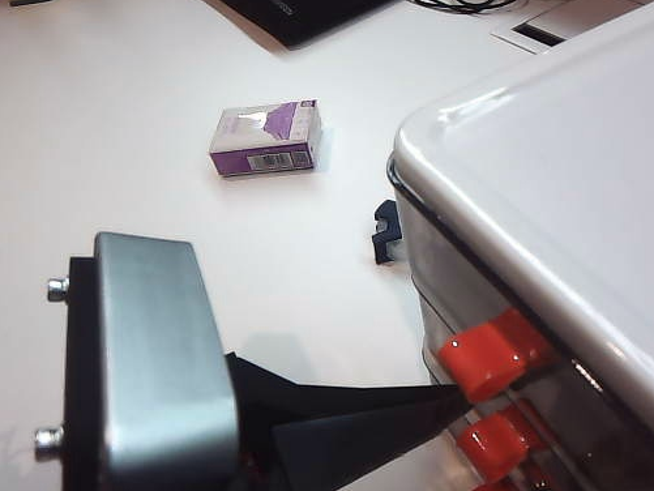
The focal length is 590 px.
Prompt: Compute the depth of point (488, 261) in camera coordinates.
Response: 0.143 m

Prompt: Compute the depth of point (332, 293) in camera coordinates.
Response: 0.352 m

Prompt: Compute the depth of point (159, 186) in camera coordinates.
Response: 0.466 m

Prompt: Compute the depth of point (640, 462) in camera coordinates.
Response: 0.119 m

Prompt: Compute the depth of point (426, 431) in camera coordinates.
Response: 0.199 m

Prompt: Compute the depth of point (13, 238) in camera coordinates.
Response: 0.455 m

